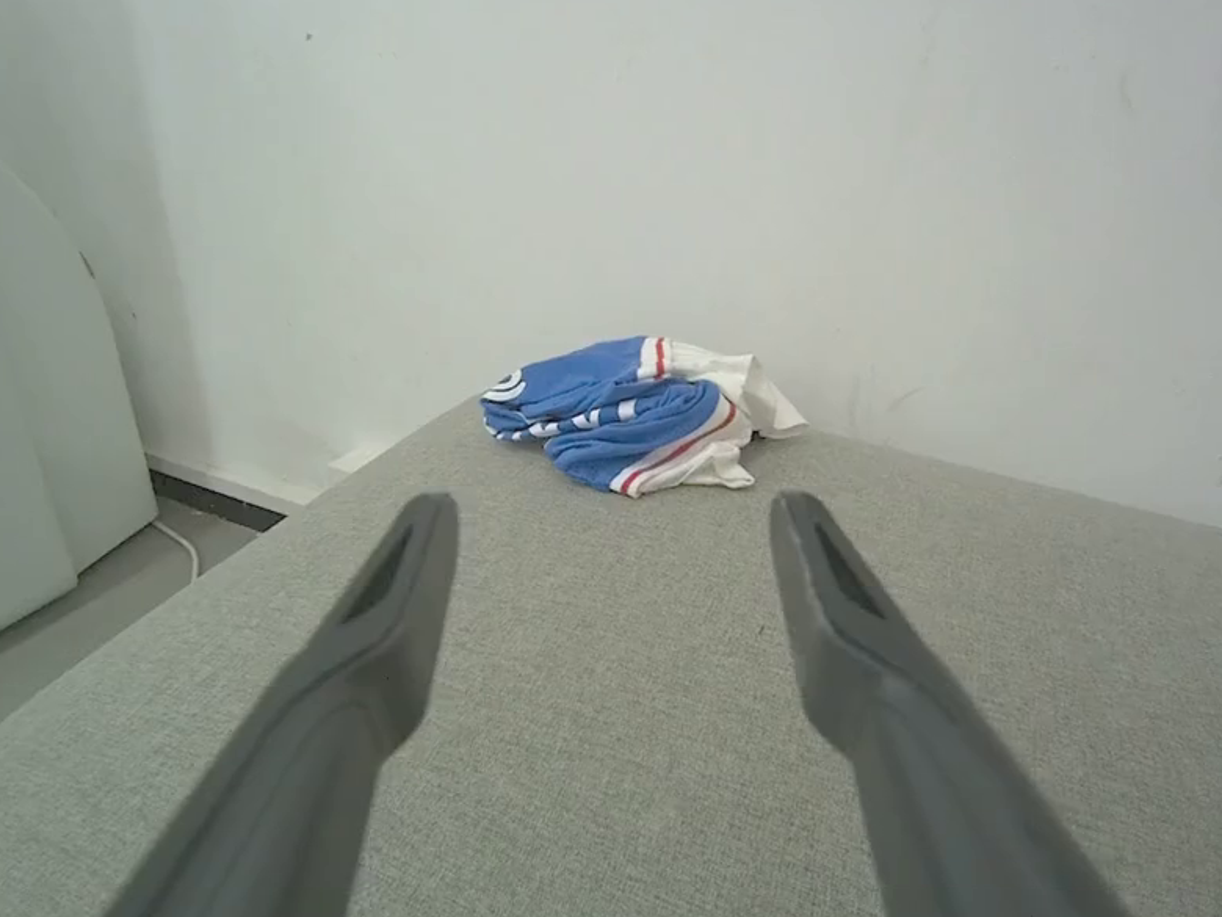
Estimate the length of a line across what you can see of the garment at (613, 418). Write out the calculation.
Real span: about 18.8 cm
Opposite edges: (490, 430), (789, 402)
Span in the image = sqrt((789 - 490)^2 + (430 - 402)^2) = 300 px
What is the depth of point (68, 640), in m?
0.836
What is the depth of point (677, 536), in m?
0.385
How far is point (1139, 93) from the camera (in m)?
0.477
